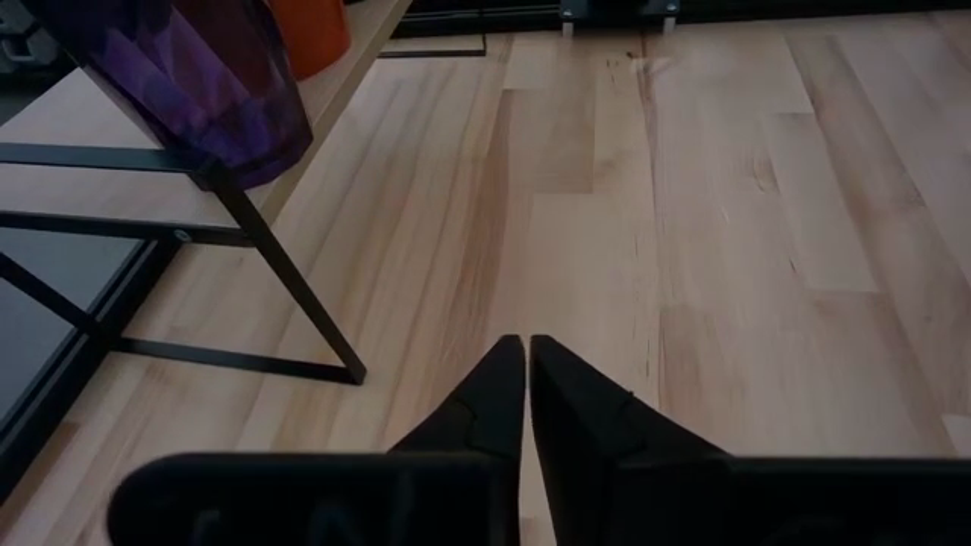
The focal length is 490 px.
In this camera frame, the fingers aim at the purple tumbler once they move up.
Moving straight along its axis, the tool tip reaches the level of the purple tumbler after 96 mm.
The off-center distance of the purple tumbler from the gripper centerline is 120 mm to the left.
